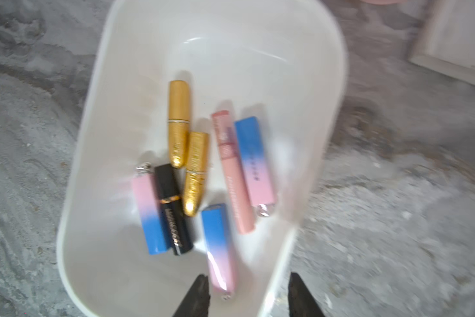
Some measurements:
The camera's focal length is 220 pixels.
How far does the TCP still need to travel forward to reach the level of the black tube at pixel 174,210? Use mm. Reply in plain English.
98 mm forward.

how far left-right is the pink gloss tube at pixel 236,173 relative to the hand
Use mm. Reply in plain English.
Something like 14 mm to the left.

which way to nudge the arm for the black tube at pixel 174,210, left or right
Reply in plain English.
Left, no doubt.

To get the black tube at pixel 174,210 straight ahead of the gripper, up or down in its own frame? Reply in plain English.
It's down.

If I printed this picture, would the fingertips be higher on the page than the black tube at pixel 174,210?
No.

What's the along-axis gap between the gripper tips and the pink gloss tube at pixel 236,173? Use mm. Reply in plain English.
101 mm ahead.

